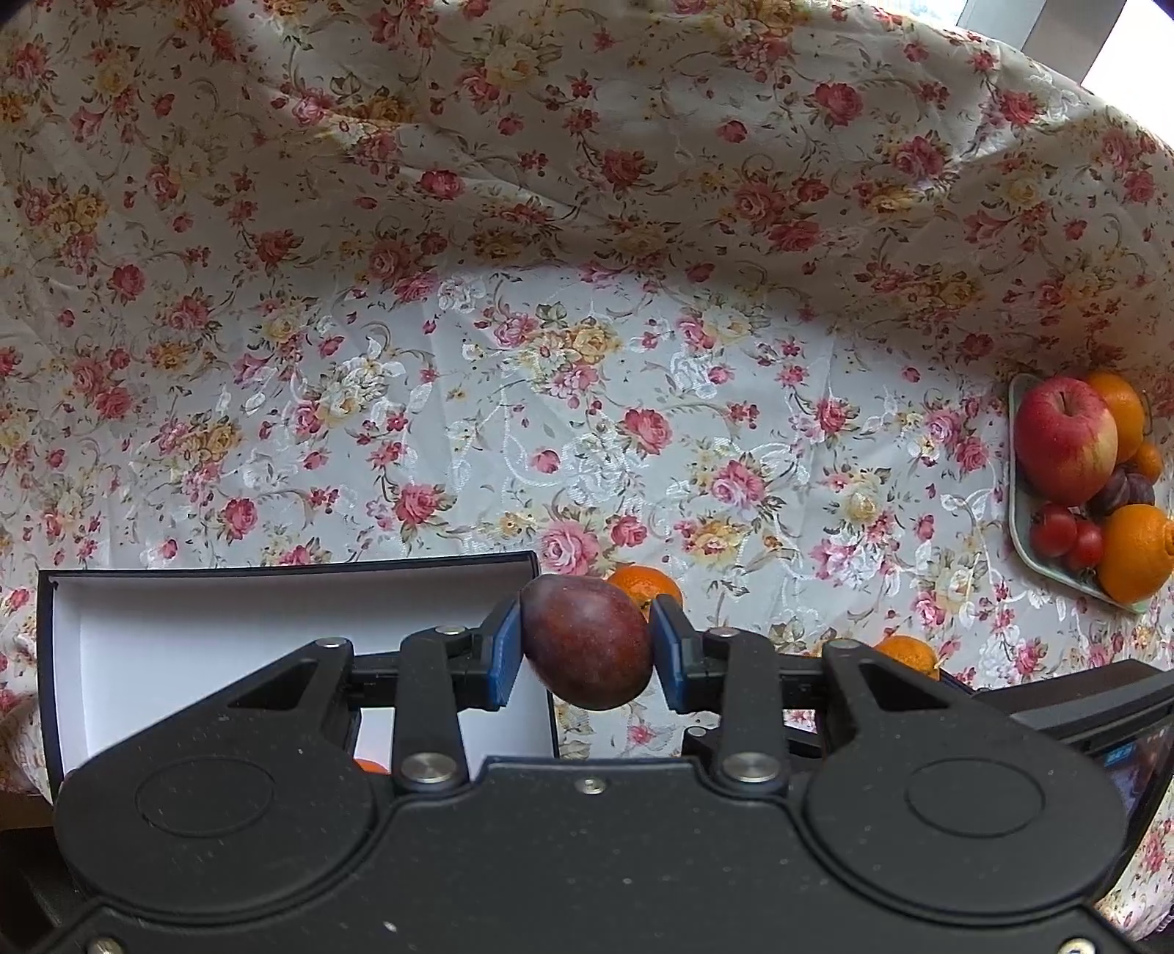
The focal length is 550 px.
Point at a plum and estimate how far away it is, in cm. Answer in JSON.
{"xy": [585, 637], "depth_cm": 12.1}
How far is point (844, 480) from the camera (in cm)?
28.3
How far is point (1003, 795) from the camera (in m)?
0.044
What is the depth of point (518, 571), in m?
0.231
